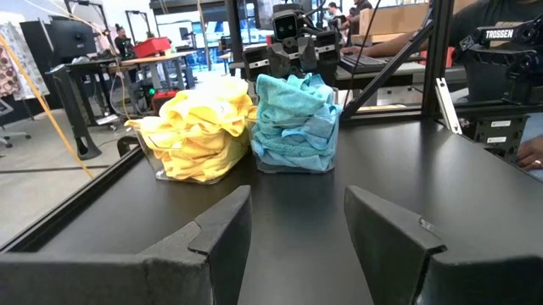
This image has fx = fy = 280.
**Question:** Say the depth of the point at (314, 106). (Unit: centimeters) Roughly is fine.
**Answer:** 42 cm

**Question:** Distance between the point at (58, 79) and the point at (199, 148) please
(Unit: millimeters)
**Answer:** 3425 mm

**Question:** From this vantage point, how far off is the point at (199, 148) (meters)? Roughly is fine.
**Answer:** 0.48 m

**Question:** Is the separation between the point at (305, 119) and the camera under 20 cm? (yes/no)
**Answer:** No

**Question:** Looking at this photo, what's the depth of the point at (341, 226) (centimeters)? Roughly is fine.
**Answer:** 35 cm

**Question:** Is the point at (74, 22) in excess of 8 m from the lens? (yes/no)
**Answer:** No

